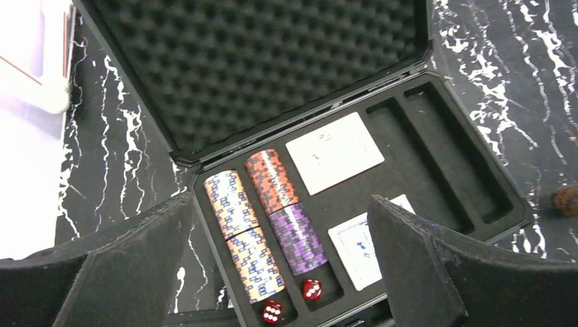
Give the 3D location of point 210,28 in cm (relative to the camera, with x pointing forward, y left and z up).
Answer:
(29.9, 7.4, 14.1)

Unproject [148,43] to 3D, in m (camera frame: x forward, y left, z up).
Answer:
(0.287, 0.132, 0.121)

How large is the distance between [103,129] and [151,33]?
19.4 cm

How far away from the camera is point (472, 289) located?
6.7 cm

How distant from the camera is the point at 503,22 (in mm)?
429

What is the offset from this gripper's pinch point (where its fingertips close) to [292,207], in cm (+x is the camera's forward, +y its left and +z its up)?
(15.7, -1.1, -2.5)

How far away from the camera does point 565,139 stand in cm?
38.2

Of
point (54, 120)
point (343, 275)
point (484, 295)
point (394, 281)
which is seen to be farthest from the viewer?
point (54, 120)

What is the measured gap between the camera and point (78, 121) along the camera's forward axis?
1.358 feet

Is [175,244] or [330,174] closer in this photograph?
[175,244]

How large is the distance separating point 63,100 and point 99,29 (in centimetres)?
19.6

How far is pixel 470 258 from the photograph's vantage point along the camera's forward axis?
0.231 ft

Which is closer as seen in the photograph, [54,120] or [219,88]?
[219,88]

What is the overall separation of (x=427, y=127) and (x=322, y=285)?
22.6 cm

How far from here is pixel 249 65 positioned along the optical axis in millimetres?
327

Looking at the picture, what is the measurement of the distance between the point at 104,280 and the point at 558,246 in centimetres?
47.1

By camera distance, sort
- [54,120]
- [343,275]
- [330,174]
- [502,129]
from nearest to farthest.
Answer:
[343,275], [330,174], [502,129], [54,120]

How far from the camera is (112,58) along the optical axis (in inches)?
10.46

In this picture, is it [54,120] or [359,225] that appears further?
[54,120]

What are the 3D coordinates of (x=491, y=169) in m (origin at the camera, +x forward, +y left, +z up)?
(0.325, -0.232, -0.003)

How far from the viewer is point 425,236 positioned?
9.0 centimetres

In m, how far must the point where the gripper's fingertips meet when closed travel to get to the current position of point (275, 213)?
0.159

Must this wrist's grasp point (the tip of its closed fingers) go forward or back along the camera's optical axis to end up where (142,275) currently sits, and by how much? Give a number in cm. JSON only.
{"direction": "back", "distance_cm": 5.3}

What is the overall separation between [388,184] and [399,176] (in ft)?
0.048

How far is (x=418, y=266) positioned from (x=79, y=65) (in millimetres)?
522

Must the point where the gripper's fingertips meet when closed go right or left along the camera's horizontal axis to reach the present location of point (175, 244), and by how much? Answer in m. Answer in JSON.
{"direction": "left", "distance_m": 0.044}

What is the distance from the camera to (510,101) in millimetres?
398
